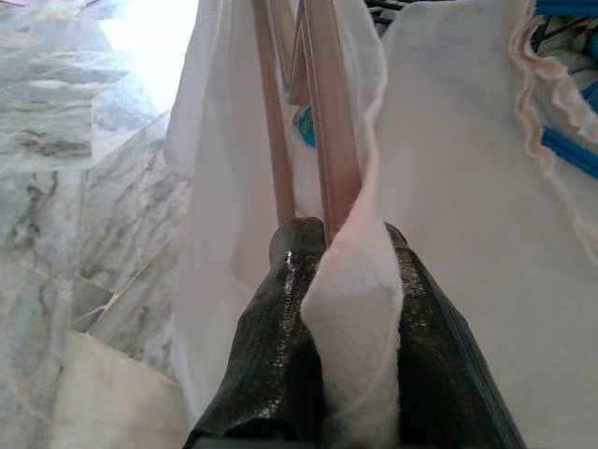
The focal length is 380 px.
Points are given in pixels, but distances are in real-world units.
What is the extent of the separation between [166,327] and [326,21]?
0.780 m

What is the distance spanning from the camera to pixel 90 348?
2.389 ft

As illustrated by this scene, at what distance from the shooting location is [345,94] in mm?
96

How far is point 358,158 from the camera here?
8.7cm

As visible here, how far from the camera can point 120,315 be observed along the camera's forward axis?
2.547 ft

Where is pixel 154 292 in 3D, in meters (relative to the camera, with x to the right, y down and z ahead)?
(-0.315, 0.157, 0.820)

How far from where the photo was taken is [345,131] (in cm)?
8.9

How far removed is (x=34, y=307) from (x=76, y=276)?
9.3cm

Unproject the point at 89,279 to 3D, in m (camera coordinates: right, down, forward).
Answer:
(-0.454, 0.127, 0.810)

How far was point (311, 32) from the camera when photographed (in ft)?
0.350

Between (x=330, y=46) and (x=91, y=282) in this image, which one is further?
(x=91, y=282)

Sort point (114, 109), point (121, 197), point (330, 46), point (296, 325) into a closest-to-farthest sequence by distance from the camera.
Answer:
point (296, 325), point (330, 46), point (121, 197), point (114, 109)

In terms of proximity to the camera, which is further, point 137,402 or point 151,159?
point 151,159

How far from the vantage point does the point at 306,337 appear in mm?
56

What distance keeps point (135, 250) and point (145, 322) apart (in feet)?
0.592

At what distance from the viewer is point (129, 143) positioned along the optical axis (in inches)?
42.49

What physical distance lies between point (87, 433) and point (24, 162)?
0.700 m

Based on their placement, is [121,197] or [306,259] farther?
[121,197]

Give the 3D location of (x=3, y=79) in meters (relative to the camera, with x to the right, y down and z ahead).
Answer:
(-0.907, -0.433, 1.150)

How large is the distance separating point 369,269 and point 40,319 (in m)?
0.882

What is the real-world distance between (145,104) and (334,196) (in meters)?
1.281

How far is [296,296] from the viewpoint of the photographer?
6.1 cm

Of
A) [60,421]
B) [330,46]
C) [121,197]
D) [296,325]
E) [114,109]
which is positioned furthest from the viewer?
[114,109]
